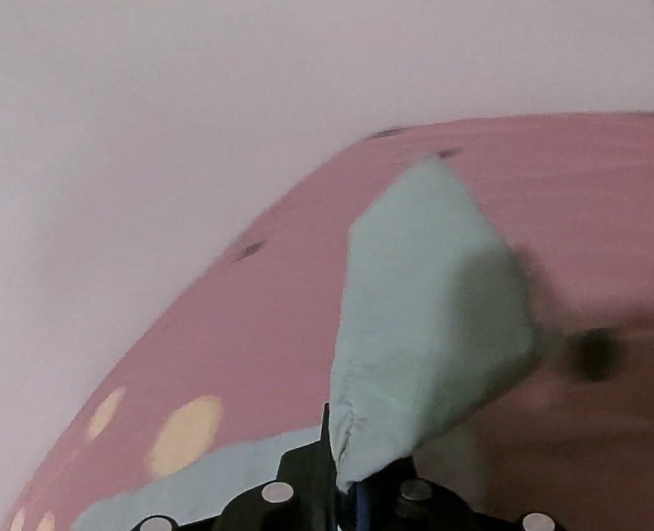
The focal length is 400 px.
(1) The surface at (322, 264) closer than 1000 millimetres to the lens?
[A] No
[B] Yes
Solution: B
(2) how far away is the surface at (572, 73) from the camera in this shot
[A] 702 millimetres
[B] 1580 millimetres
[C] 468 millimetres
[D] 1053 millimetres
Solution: C
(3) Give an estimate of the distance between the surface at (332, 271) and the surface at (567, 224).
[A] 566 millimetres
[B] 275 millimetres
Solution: B
